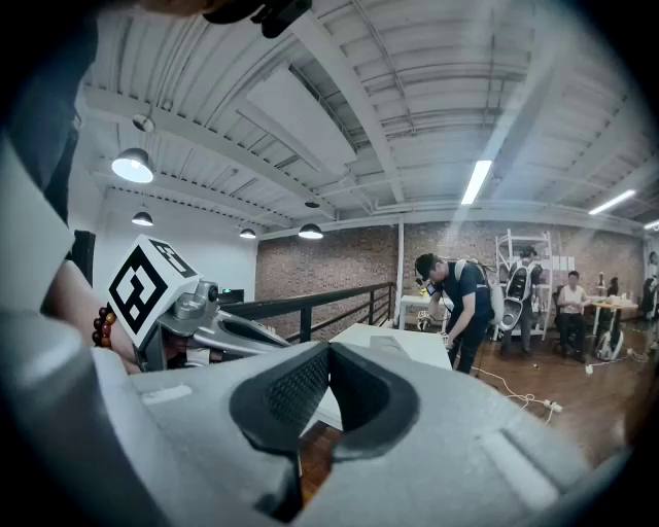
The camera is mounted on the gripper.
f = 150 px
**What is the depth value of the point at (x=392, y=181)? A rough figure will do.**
By my estimate, the point at (x=392, y=181) is 233 centimetres from the camera.

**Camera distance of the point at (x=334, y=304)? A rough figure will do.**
From the lens, the point at (x=334, y=304) is about 394 centimetres away.

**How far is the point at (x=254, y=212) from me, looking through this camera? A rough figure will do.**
The camera is separated from the point at (x=254, y=212) by 387 centimetres.

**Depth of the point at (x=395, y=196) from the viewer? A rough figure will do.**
In this image, the depth of the point at (x=395, y=196) is roughly 278 centimetres.

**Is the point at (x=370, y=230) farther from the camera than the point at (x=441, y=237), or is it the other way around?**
Out of the point at (x=370, y=230) and the point at (x=441, y=237), the one further from the camera is the point at (x=370, y=230).

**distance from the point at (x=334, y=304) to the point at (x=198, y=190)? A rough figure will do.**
The estimated distance from the point at (x=198, y=190) to the point at (x=334, y=304) is 420 centimetres.

